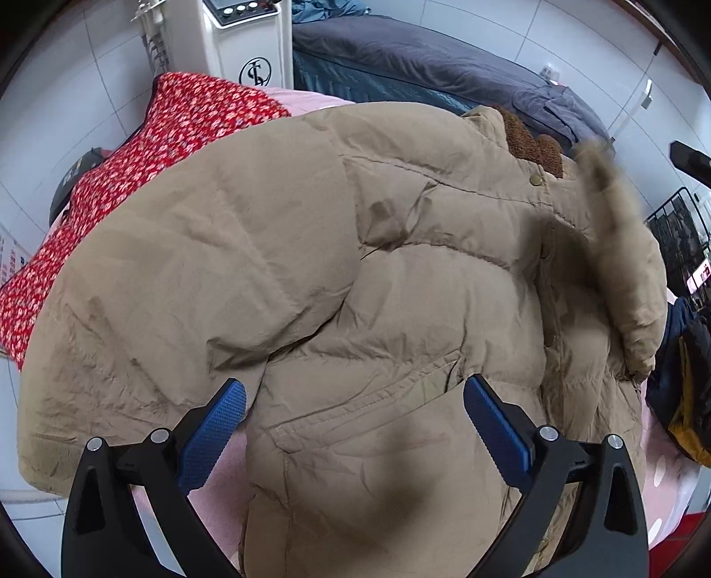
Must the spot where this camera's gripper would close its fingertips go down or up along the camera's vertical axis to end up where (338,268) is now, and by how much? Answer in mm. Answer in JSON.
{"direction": "up", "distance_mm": 52}

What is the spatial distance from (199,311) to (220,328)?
0.017 metres

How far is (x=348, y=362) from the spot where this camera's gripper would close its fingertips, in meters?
0.066

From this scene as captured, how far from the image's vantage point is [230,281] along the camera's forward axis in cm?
15.4

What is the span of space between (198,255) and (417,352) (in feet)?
0.542

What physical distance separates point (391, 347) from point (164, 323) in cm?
15.5

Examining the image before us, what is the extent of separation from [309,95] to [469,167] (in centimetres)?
37.1

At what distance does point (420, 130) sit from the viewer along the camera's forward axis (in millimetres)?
240

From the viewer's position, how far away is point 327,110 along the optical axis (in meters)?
0.211

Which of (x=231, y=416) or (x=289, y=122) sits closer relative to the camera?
(x=231, y=416)

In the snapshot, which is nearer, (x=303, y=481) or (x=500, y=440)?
(x=500, y=440)

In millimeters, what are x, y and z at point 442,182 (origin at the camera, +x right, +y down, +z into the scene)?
(95, -119, 263)

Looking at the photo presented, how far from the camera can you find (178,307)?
5.57 inches

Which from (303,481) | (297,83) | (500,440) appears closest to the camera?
(500,440)

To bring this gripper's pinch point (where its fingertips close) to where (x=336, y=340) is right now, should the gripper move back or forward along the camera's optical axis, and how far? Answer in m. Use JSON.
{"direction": "forward", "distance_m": 0.069}

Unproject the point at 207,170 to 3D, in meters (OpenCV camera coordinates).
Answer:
(-0.108, -0.091, 0.163)

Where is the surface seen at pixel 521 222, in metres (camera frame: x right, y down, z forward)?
(0.189, -0.080, 0.257)

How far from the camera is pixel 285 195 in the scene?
0.565 feet

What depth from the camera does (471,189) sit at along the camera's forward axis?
274 mm

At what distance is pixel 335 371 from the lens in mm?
193

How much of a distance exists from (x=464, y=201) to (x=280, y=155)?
0.611 feet

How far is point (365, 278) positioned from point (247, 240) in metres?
0.095

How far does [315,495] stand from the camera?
14.9 cm

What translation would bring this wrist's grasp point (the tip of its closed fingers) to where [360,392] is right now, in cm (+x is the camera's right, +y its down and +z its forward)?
(0.5, 3.6, 5.5)

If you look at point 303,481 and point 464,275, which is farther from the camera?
point 464,275

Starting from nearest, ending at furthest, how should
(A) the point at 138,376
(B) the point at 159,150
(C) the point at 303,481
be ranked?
(A) the point at 138,376, (C) the point at 303,481, (B) the point at 159,150

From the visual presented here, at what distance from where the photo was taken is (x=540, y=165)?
0.921 ft
